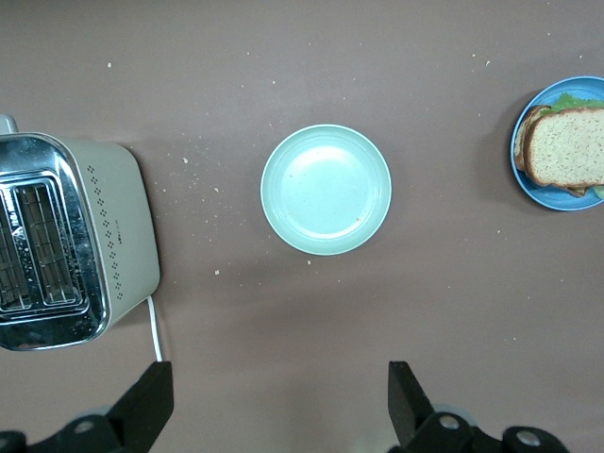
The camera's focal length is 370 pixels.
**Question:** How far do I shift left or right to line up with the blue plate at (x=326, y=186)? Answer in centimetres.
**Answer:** About 4.2 centimetres to the right, I think.

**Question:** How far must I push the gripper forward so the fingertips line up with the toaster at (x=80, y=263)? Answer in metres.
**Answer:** Around 0.245 metres forward.

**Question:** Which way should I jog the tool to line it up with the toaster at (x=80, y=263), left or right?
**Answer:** Left, that's it.

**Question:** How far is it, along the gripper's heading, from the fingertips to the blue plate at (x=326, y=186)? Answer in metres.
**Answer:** About 0.416 metres.

